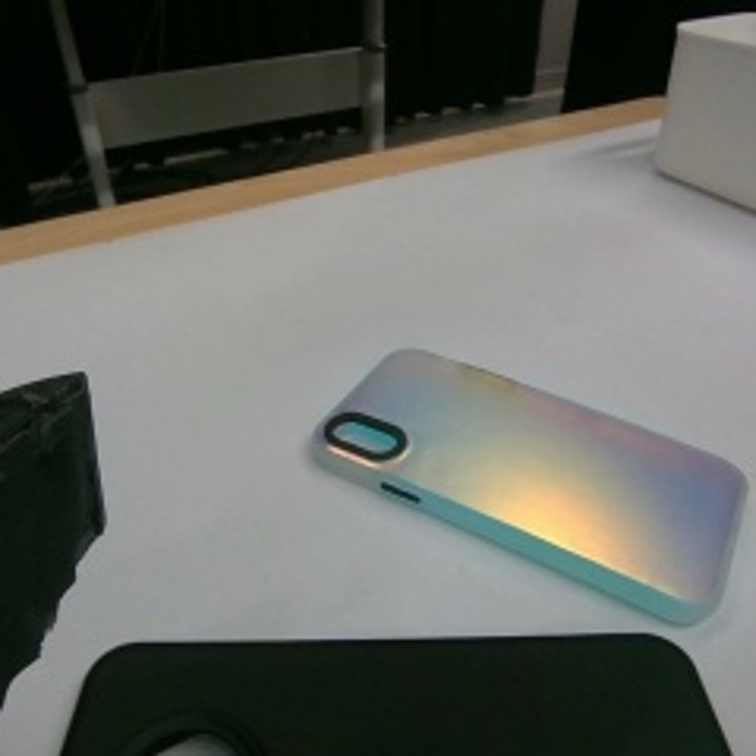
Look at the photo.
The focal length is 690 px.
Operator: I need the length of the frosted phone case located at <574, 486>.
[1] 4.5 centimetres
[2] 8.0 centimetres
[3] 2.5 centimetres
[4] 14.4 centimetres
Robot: 4
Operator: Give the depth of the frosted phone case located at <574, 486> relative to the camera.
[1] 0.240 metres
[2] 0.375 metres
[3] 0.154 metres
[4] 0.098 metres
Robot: 1
